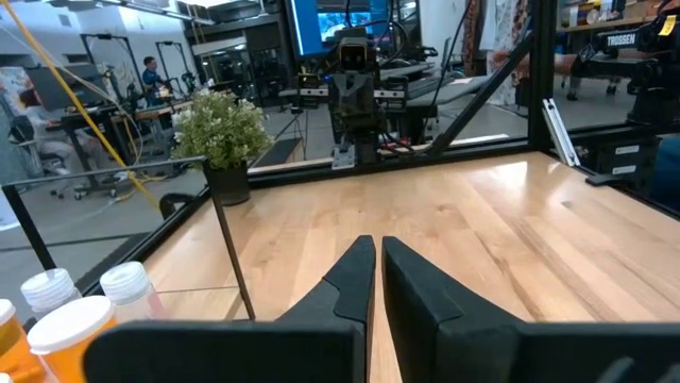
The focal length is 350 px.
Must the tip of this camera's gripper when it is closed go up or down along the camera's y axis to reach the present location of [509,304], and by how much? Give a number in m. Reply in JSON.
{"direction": "down", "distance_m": 0.085}

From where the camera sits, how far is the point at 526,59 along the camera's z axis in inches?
26.53

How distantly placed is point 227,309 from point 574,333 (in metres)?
0.320

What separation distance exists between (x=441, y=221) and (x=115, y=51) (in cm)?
500.1

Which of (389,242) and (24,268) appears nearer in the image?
(389,242)

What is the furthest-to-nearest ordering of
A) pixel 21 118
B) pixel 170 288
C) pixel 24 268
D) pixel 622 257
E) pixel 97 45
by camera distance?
pixel 97 45 > pixel 21 118 > pixel 24 268 > pixel 170 288 > pixel 622 257

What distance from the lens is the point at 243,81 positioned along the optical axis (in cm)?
439.9

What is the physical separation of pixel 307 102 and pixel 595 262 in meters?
0.456

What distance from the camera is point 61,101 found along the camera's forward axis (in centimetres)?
370.4

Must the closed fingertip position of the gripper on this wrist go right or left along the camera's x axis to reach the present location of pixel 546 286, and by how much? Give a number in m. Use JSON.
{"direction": "right", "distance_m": 0.194}

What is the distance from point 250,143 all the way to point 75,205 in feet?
13.105

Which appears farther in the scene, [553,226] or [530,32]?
[530,32]

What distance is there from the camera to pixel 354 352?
0.118 ft

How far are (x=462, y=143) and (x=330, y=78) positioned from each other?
0.391m

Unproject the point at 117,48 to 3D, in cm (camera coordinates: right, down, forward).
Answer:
(-275.2, -179.1, 415.9)

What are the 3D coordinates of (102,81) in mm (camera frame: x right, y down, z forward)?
(-2835, -1343, 4019)

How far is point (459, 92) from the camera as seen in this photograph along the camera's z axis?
1246mm

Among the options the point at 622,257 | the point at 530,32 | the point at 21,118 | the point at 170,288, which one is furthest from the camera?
the point at 21,118

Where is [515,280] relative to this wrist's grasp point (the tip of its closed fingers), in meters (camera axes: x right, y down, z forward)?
(0.171, 0.070, 0.248)

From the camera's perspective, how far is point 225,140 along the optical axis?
0.613 meters

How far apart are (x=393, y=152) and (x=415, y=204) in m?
0.234

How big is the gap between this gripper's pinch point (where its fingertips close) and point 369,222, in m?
0.426

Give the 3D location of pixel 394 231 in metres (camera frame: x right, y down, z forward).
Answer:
(0.075, 0.052, 0.496)

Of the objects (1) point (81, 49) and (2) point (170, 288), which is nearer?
(2) point (170, 288)

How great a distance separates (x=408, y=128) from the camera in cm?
121.4

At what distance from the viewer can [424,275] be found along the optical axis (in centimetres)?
7.7

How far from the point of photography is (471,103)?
0.704 metres
